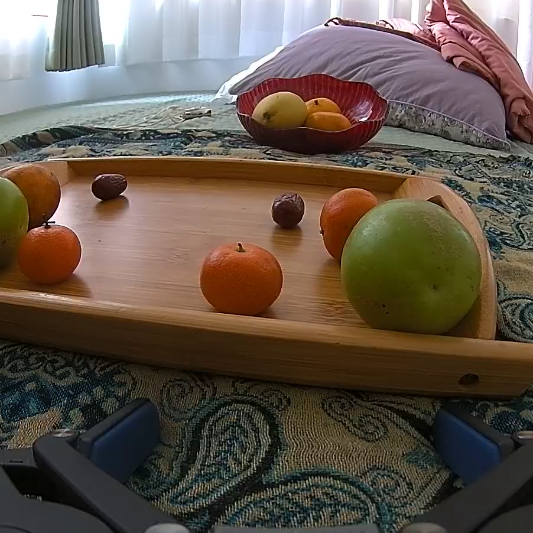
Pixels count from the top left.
In a vertically flipped version of this photo, is the wooden tray near 184,333 on the left or right? left
If this photo were printed across a two-page spread, which page would the green apple be on, right or left? right
Would a gripper entering from the right border of the photo reach the purple pillow near 390,72 sooner than one entering from the left border? yes
